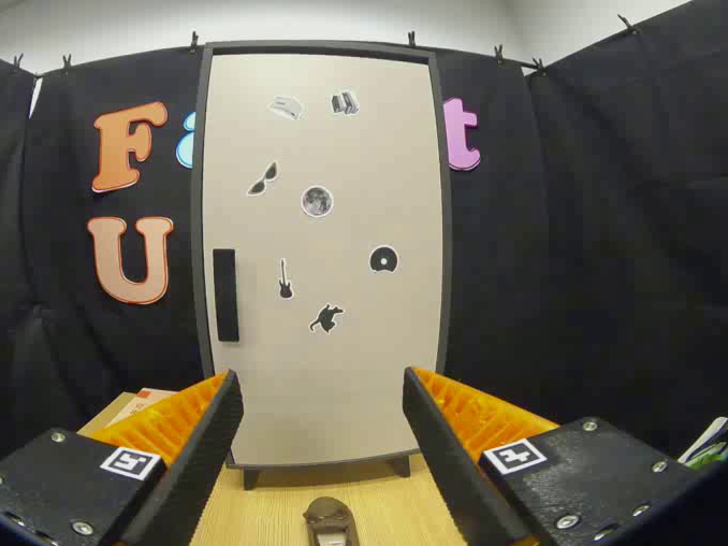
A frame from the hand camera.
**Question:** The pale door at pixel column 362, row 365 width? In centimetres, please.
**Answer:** Around 32.2 centimetres across.

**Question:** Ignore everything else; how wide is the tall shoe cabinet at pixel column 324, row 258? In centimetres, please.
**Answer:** Somewhere near 32.7 centimetres.

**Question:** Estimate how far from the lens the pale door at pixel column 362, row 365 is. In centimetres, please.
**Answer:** The pale door at pixel column 362, row 365 sits about 47.5 centimetres away.

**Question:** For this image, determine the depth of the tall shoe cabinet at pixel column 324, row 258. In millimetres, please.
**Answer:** About 465 millimetres from the camera.

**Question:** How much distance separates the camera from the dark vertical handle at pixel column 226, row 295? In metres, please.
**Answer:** About 0.446 metres.

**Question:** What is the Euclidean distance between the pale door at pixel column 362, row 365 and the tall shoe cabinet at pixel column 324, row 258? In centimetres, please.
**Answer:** It comes to 19.2 centimetres.

